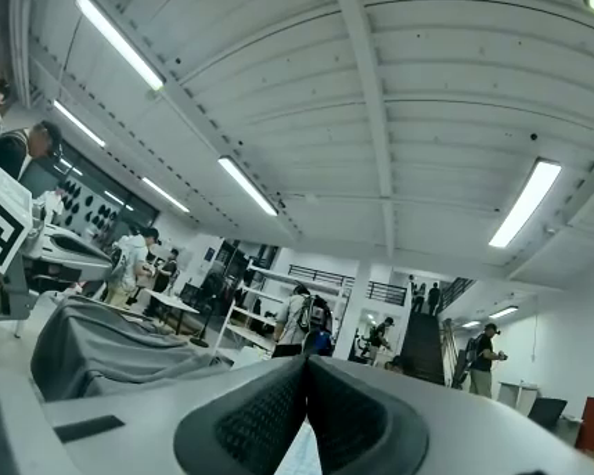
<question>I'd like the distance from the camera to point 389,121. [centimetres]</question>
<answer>Around 158.1 centimetres</answer>
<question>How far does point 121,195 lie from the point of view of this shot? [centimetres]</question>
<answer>Around 447.2 centimetres</answer>
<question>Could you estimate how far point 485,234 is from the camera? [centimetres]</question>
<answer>Around 219.4 centimetres</answer>
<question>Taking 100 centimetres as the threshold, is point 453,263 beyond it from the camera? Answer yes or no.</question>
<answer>Yes</answer>
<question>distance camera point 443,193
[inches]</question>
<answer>Around 78.0 inches</answer>
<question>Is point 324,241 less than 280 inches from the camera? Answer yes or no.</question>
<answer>Yes</answer>
